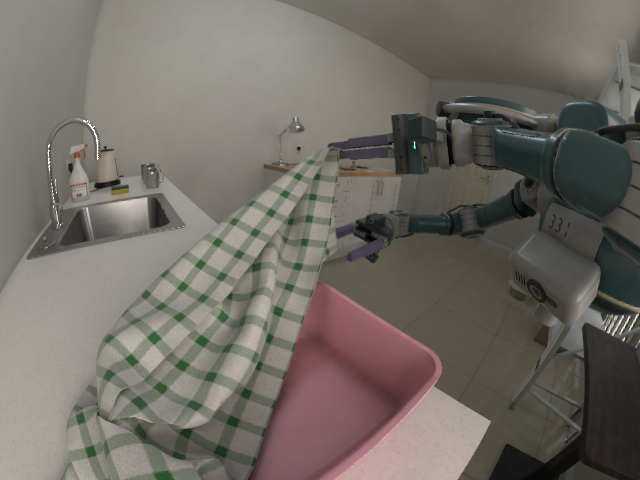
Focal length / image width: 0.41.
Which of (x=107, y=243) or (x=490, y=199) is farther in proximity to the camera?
(x=490, y=199)

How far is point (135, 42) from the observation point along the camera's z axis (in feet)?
3.915

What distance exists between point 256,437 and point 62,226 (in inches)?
36.56

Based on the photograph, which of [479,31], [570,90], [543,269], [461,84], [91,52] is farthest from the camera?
[461,84]

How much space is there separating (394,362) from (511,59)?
352.8cm

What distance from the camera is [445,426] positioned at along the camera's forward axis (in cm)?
20.8

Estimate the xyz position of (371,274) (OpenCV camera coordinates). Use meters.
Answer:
(0.493, 0.330, 2.450)

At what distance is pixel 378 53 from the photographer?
276.2cm

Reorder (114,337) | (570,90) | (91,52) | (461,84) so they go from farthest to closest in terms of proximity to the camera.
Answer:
(461,84)
(570,90)
(91,52)
(114,337)

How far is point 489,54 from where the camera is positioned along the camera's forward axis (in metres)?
2.047

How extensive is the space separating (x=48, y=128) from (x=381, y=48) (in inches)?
141.42

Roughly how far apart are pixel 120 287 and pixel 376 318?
1.435 ft

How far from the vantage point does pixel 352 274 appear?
242.1cm

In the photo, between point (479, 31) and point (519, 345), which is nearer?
point (519, 345)

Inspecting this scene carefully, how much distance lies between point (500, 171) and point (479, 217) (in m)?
3.635

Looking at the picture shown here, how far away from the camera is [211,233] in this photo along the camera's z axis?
0.300 m

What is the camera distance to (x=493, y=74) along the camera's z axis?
258.9cm

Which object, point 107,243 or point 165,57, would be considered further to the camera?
point 165,57

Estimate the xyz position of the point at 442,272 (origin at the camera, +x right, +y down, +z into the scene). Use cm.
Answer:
(132.8, 35.2, 260.4)

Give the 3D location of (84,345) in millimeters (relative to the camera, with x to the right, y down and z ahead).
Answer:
(-325, 146, 234)

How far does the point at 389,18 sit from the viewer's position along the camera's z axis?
6.250 ft

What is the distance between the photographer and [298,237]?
0.349 m

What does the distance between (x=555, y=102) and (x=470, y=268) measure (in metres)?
2.798
